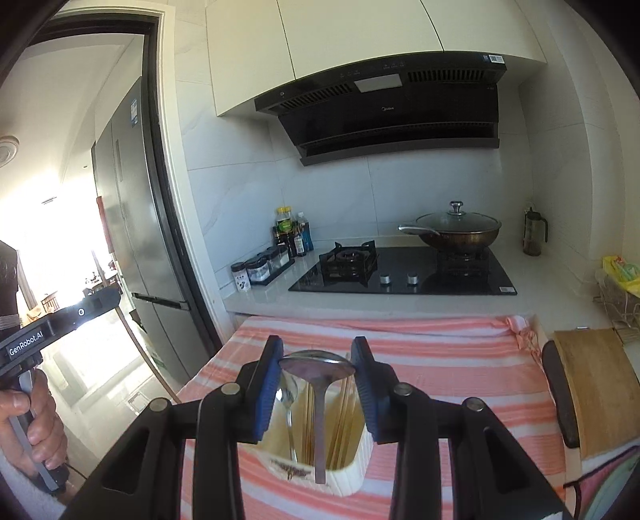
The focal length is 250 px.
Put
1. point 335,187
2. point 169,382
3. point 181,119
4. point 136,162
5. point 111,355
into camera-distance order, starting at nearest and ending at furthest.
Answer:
point 181,119 < point 136,162 < point 335,187 < point 169,382 < point 111,355

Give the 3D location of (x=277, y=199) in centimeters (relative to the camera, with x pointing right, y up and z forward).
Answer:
(-20.1, 40.4, 123.6)

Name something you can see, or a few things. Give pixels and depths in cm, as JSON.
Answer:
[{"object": "holder", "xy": [343, 481], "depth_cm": 23.0}]

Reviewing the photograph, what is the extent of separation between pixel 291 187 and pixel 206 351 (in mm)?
934

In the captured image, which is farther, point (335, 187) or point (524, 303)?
point (335, 187)

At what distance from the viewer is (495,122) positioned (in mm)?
606

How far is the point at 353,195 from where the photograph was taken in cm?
113.2

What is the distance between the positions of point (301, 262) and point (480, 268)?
762mm

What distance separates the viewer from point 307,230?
1249 millimetres

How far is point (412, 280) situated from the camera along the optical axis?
0.718 metres

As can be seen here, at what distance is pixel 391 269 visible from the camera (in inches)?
34.32

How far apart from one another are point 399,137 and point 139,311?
181.4cm

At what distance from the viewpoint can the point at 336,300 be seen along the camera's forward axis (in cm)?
75.0

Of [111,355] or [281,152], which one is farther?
[111,355]

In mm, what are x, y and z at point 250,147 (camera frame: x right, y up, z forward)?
(-309, 607, 1019)

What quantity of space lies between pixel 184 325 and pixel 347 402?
992mm

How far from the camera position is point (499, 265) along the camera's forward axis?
0.703 metres

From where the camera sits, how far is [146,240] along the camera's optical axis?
92.8 centimetres
